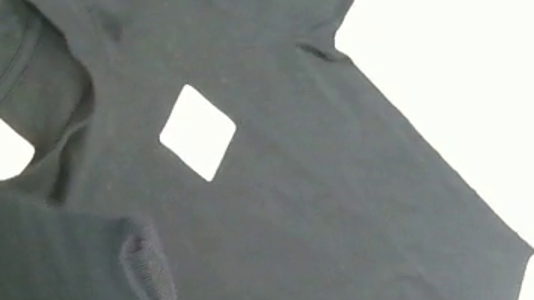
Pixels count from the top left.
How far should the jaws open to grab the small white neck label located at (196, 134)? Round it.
roughly 5 cm
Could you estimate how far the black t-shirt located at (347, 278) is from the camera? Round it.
roughly 50 cm
